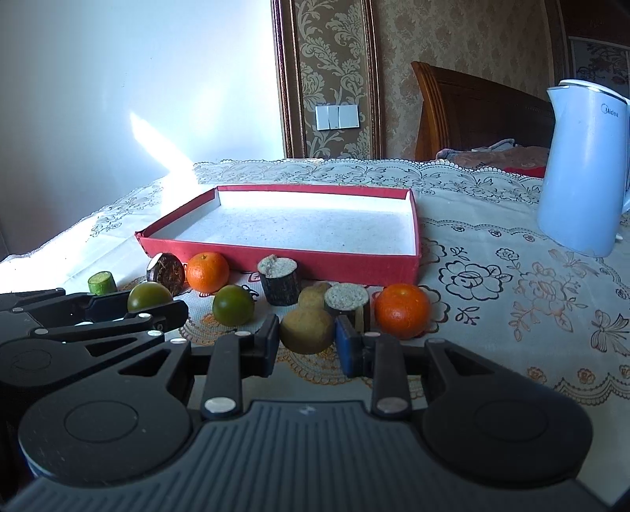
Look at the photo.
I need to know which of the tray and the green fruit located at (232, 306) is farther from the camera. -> The tray is further.
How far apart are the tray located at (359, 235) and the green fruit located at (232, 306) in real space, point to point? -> About 18.7 cm.
